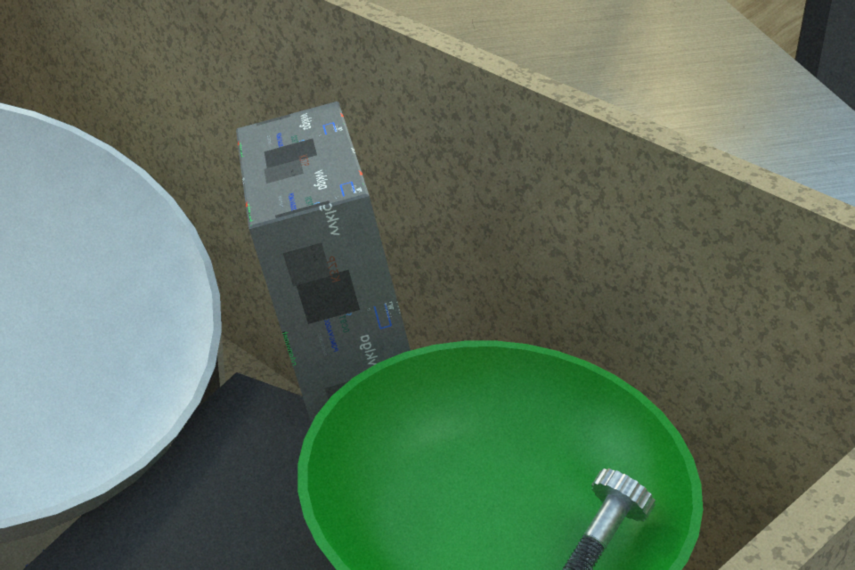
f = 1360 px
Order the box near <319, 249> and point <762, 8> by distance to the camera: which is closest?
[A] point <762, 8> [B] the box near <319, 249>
[B]
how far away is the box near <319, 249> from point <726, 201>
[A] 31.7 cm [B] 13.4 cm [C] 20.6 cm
[B]
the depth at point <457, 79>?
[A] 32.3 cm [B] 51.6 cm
[B]
